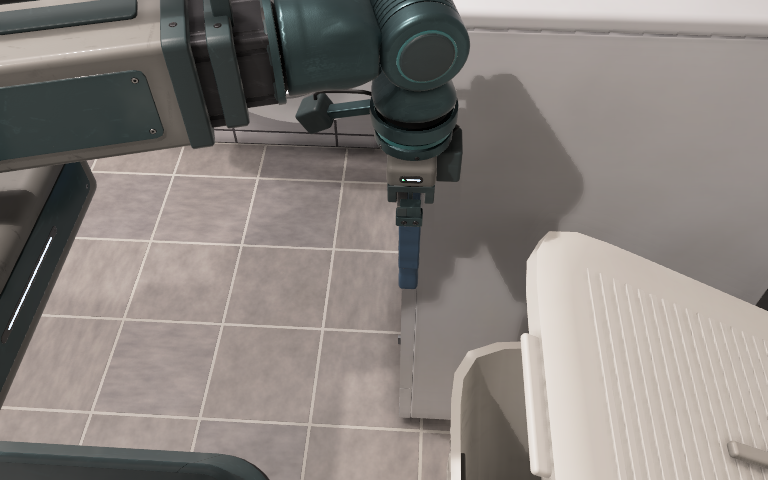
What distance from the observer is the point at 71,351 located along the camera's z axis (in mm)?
1375

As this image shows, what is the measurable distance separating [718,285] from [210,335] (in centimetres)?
92.8

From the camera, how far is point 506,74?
66.4cm

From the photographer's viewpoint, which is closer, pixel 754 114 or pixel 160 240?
pixel 754 114

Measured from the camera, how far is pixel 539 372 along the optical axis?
1.555 feet

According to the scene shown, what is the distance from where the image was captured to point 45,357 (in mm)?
1367

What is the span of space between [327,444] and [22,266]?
80.9 cm

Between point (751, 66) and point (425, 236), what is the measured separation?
1.283 ft

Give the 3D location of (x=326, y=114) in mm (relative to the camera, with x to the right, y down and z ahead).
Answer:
(-46, -101, 564)

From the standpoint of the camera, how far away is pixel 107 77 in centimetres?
42.6

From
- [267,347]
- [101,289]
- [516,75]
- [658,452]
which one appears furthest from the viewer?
[101,289]

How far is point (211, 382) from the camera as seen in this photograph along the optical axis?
4.365 ft

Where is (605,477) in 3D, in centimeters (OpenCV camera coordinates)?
(13.8, 14.8, 43.6)

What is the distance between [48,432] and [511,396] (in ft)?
2.990

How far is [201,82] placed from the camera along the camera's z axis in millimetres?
453

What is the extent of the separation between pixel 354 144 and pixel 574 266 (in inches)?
48.25

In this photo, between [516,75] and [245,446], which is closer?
[516,75]

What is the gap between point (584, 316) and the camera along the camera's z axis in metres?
0.511

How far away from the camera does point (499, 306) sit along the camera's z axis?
96.9 cm

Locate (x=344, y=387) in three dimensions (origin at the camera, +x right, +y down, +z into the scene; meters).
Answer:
(-0.074, 0.278, 1.322)

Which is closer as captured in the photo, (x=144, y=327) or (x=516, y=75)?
(x=516, y=75)

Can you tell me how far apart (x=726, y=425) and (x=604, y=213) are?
33.2 centimetres

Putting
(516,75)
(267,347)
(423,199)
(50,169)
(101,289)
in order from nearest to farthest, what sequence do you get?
(50,169)
(516,75)
(423,199)
(267,347)
(101,289)
